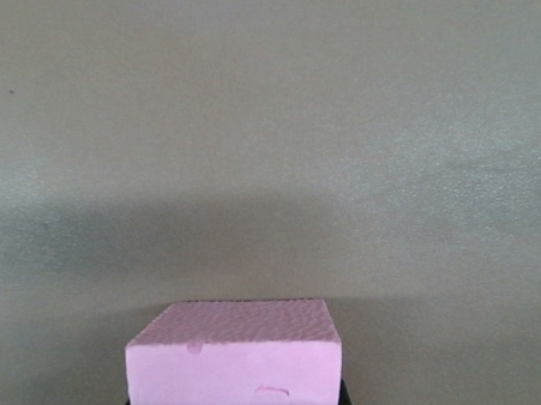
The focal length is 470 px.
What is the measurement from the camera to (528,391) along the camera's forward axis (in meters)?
0.181

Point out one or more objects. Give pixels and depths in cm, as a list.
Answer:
- pink block (234, 396): 12.4 cm

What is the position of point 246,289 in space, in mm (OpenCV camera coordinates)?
(-10, 35, 185)

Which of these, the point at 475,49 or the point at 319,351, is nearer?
the point at 319,351

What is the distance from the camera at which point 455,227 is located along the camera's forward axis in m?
0.183

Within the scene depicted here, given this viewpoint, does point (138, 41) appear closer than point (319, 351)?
No

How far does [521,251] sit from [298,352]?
4.34 inches

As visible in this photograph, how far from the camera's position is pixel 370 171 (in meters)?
0.184

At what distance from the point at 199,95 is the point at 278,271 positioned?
7.7cm

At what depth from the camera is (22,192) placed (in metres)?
0.188

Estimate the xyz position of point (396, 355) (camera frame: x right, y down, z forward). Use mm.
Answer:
(51, 61, 183)

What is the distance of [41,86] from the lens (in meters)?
0.188

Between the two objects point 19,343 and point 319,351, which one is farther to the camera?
point 19,343

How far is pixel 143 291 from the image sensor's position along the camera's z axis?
0.610 ft

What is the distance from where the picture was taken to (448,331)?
7.17 inches

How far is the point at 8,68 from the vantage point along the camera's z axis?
0.189 metres

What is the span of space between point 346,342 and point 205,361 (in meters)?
0.077

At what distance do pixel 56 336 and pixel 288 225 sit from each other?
0.105 m
